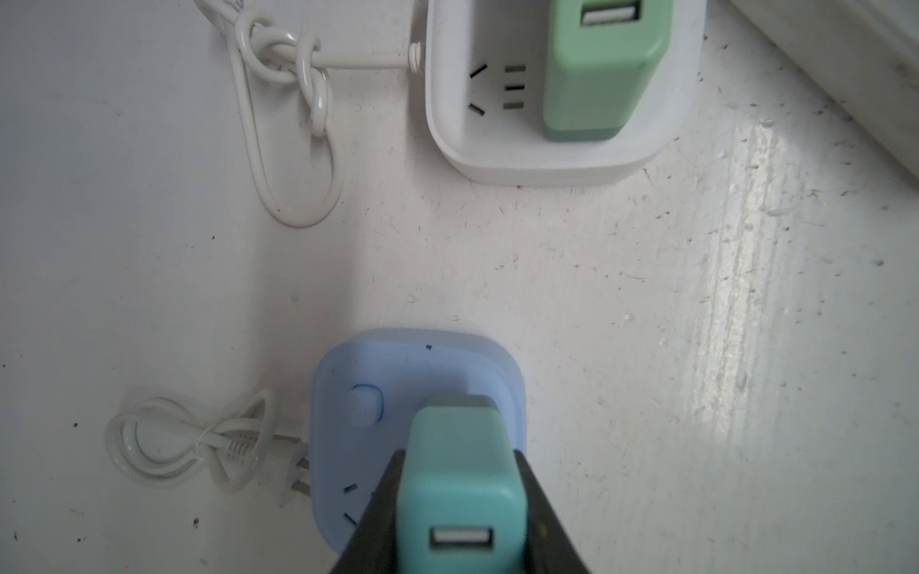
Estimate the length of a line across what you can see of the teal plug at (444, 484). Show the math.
Physical size ≈ 2.6 cm
Edge pixels: (399, 484), (522, 484)
Apparent size = 522 - 399 = 123 px
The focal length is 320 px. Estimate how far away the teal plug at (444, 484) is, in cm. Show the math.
Depth = focal length * physical size / apparent size = 320 * 2.6 / 123 = 6.8 cm
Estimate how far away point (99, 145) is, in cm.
21.5
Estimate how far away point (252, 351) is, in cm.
19.1
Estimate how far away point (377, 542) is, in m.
0.063
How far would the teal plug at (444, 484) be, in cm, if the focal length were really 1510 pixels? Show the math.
Depth = focal length * physical size / apparent size = 1510 * 2.6 / 123 = 31.9 cm
